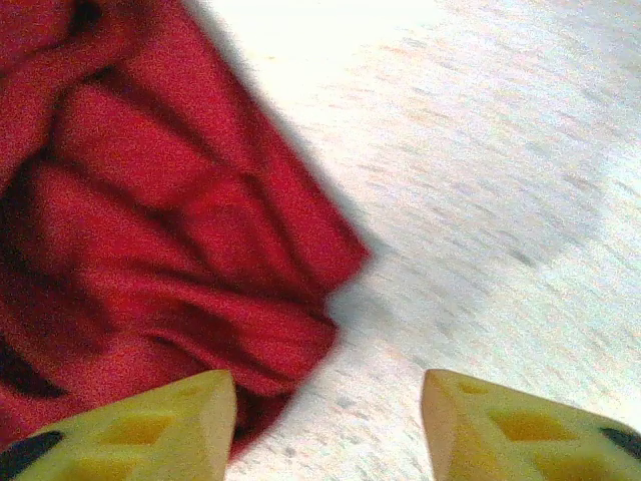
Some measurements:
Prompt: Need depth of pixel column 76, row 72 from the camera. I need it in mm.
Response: Estimated at 148 millimetres.

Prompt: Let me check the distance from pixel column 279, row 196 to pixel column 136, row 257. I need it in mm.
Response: Just about 61 millimetres.

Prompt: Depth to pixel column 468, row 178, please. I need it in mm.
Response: Pixel column 468, row 178 sits about 165 millimetres away.

